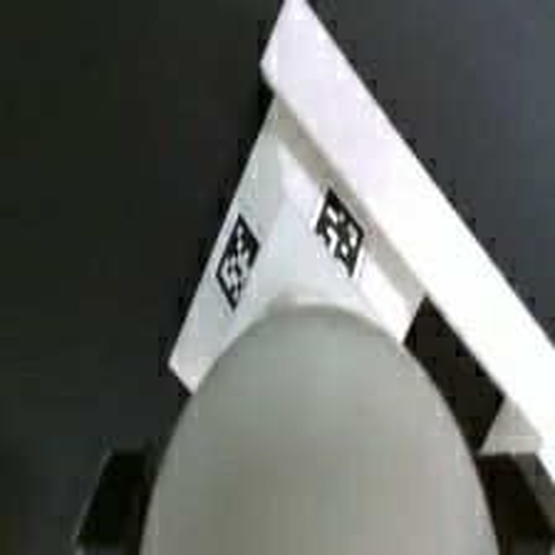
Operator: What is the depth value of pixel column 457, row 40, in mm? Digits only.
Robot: 182
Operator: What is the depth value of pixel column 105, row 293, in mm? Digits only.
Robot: 191
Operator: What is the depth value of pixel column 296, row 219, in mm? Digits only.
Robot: 126
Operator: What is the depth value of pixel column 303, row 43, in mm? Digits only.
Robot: 151
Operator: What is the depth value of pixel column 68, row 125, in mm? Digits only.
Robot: 183
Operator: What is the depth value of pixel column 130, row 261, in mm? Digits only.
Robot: 190
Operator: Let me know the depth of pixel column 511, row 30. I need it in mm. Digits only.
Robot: 182
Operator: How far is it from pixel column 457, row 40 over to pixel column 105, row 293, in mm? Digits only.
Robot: 180
